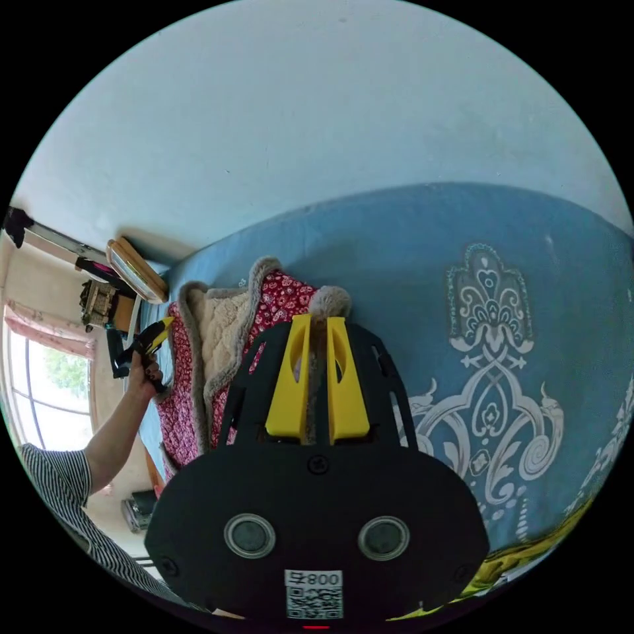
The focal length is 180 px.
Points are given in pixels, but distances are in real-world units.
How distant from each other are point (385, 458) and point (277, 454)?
33mm

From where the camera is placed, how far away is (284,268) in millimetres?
284

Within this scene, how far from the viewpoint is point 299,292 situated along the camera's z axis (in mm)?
221

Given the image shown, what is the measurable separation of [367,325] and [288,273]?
0.15 metres

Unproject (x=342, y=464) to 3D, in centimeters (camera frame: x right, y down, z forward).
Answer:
(0.7, 4.1, 4.5)

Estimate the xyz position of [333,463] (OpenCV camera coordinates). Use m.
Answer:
(0.004, 0.041, 0.045)

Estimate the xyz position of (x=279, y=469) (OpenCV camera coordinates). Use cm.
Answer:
(-1.1, 4.2, 4.3)

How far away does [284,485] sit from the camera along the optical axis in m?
0.04

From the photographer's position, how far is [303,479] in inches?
1.62

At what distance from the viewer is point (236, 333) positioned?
0.854 ft

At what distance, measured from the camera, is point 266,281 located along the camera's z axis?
0.797 ft

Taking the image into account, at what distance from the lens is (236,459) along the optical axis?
0.144ft

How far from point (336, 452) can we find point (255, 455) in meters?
0.02

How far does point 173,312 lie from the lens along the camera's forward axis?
15.49 inches

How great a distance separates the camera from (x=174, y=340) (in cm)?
38.3
